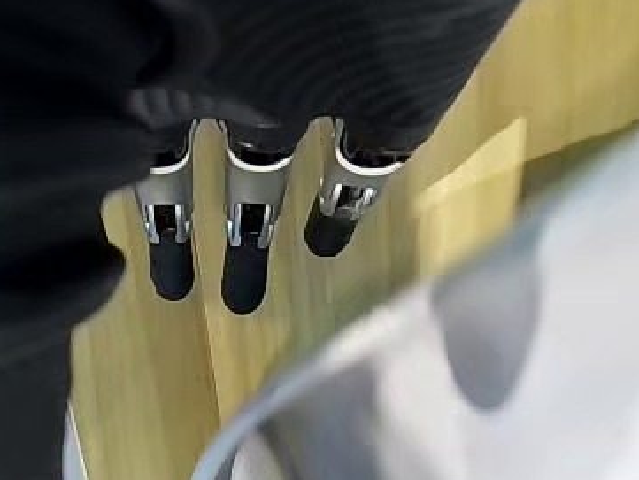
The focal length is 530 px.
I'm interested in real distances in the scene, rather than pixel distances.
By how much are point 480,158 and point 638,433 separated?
0.222ft

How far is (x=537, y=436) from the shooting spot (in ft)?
0.360

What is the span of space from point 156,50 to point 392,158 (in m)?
0.077

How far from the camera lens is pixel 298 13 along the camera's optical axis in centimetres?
6.1

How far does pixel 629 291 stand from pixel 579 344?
0.043ft

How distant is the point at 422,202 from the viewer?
0.491 ft

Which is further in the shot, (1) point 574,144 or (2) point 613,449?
(1) point 574,144

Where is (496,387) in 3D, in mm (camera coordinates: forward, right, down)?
(119, 37, 31)

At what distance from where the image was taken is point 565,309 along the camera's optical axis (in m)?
0.101

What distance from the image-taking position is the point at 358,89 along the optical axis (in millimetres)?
74

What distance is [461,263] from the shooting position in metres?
0.141

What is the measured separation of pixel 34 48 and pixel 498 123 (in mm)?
113

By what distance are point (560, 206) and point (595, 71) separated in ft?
0.088

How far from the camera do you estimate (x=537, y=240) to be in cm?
12.7

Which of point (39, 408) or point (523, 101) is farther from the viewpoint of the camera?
point (523, 101)

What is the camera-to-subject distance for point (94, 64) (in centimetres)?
4.7

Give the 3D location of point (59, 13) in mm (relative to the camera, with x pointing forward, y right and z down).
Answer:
(42, -20, -18)

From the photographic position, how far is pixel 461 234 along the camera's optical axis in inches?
5.61

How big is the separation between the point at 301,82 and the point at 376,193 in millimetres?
65

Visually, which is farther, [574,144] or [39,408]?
[574,144]

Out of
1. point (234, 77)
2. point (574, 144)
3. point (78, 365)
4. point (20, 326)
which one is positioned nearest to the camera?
point (20, 326)

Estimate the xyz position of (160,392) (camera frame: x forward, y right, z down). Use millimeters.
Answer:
(255, -80, 77)

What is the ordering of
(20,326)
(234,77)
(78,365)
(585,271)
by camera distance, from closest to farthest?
1. (20,326)
2. (234,77)
3. (585,271)
4. (78,365)
